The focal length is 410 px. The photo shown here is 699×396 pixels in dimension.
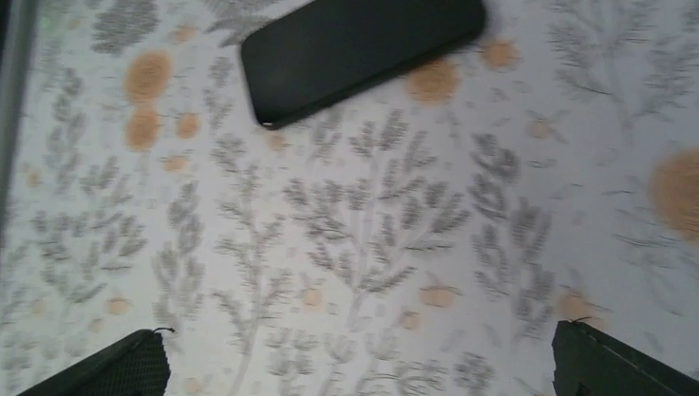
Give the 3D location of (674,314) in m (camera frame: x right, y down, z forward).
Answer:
(0.141, 0.051, 0.173)

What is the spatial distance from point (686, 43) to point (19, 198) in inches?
17.19

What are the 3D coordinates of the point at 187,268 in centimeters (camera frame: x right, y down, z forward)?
(-10.0, 4.3, 25.1)

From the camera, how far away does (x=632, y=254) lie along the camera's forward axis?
0.18 meters

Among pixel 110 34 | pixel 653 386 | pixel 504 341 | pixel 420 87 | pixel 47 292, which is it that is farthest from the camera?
pixel 110 34

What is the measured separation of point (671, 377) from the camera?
63 millimetres

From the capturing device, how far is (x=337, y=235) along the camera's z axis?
0.745 feet

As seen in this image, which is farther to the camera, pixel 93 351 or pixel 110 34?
pixel 110 34

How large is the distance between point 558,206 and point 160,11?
305 mm

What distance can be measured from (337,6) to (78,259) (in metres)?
0.24

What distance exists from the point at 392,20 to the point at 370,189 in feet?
0.33

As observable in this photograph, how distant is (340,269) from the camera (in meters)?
0.22

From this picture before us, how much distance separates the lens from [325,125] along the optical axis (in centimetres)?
24.5

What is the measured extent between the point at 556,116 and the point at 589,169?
0.104 ft

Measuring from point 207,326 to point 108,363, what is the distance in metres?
0.17

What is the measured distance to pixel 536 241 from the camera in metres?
0.20

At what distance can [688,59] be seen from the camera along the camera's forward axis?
194 millimetres

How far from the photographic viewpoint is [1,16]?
1.161ft

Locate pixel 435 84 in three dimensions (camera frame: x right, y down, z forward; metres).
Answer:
(0.048, -0.063, 0.230)

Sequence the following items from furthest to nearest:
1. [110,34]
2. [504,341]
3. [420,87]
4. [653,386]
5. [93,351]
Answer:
1. [110,34]
2. [93,351]
3. [420,87]
4. [504,341]
5. [653,386]

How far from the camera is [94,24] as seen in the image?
0.33 m

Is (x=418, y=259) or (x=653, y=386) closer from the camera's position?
(x=653, y=386)

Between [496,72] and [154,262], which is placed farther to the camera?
[154,262]
